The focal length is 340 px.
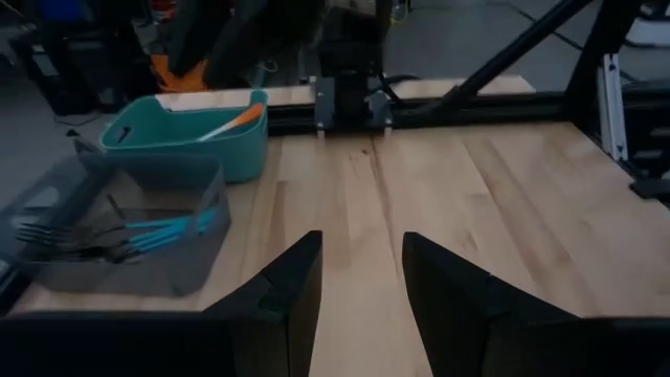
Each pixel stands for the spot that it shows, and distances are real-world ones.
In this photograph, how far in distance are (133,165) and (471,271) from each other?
1.442 feet

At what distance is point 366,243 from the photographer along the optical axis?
0.379 metres

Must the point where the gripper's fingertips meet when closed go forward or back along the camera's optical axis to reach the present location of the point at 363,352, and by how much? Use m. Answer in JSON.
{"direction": "forward", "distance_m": 0.180}

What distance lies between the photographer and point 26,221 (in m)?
0.339

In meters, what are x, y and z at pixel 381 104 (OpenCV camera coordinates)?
(0.074, -0.145, 0.564)

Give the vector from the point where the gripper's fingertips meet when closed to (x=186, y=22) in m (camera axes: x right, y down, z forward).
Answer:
(-0.098, -0.118, 0.087)

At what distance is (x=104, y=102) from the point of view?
2388mm

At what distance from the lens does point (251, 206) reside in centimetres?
43.2

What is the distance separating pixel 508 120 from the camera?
55.4cm

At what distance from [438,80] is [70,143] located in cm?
241.0

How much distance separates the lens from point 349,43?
45.8 centimetres

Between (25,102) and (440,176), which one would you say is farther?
(25,102)

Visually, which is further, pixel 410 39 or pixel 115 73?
pixel 410 39

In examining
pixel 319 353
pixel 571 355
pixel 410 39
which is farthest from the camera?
pixel 410 39

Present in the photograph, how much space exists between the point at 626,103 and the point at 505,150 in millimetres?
246

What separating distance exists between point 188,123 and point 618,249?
1.938 feet

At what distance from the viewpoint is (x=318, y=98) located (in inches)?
23.33

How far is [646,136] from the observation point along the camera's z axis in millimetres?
565

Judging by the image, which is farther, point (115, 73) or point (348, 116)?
point (115, 73)

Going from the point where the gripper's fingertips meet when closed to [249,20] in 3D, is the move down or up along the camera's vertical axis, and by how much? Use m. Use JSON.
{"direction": "up", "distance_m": 0.116}

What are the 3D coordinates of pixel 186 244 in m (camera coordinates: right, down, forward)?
(-0.136, 0.048, 0.305)

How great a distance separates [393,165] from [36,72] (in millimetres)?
2898

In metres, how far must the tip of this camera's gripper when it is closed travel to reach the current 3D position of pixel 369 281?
0.245

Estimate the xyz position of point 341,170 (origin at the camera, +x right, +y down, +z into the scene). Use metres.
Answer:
(0.006, -0.030, 0.481)

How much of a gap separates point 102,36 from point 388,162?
2543mm

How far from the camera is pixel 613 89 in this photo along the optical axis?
0.486 metres

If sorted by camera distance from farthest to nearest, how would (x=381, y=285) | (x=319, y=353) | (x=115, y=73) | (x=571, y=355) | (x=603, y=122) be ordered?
(x=115, y=73) > (x=603, y=122) > (x=381, y=285) > (x=319, y=353) > (x=571, y=355)
